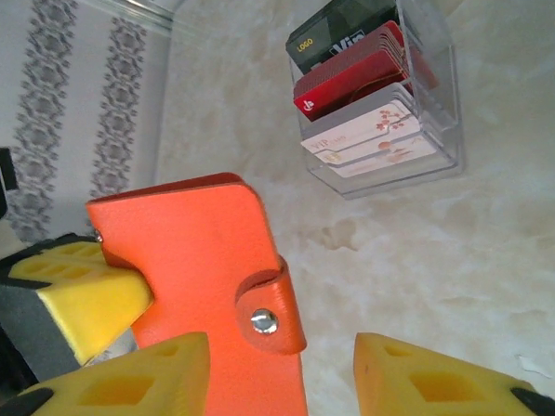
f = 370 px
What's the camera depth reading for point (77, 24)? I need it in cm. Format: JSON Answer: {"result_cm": 71.3}
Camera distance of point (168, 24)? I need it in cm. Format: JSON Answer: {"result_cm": 79.6}
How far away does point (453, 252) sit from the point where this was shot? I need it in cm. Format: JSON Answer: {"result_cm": 23.6}
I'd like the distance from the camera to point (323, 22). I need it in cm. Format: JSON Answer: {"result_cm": 25.3}
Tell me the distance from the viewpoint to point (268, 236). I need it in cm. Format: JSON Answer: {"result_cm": 12.3}
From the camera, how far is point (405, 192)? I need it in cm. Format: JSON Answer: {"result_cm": 26.9}
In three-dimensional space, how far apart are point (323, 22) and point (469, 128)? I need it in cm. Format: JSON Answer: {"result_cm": 12.2}
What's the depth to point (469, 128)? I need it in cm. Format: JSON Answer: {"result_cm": 23.6}
